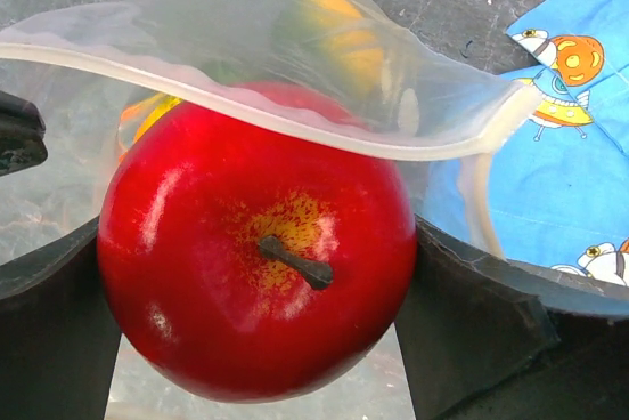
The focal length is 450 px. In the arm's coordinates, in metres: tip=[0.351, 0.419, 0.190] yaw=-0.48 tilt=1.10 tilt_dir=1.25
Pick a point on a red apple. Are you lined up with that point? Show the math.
Red apple: pixel (253, 271)
Where the gripper would land, going straight down: (258, 207)
Gap right in the image ≈ 0.015 m
Gap up in the image ≈ -0.018 m
Image right, in the arm's axes = (cos(yaw), sin(yaw)) = (cos(-0.48), sin(-0.48)) = (0.887, -0.462)
Image up, in the arm's axes = (-sin(yaw), cos(yaw)) = (0.462, 0.887)
Move = gap right · image right + gap up · image up = 0.015 · (0.887, -0.462) + (-0.018) · (0.462, 0.887) = (0.005, -0.023) m
Goal = tip + move = (0.351, 0.419) + (0.005, -0.023) = (0.356, 0.396) m
Length of the move = √(0.005² + (-0.023)²) = 0.024 m
Lined up (within 0.02 m)? 0.024 ≥ 0.02, so no
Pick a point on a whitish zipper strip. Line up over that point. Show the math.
Whitish zipper strip: pixel (242, 99)
Where the gripper would land, going straight down: (258, 207)
Gap right in the image ≈ 0.013 m (measured in the arm's xy plane; from this camera angle, the point appears left of the landing spot)
Gap up in the image ≈ 0.019 m
Image right, in the arm's axes = (cos(yaw), sin(yaw)) = (cos(-0.48), sin(-0.48)) = (0.887, -0.462)
Image up, in the arm's axes = (-sin(yaw), cos(yaw)) = (0.462, 0.887)
Move = gap right · image right + gap up · image up = 0.013 · (0.887, -0.462) + 0.019 · (0.462, 0.887) = (0.020, 0.011) m
Goal = tip + move = (0.351, 0.419) + (0.020, 0.011) = (0.371, 0.430) m
Length of the move = √(0.020² + 0.011²) = 0.023 m
Lined up before moving (within 0.02 m)? 0.023 ≥ 0.02, so no
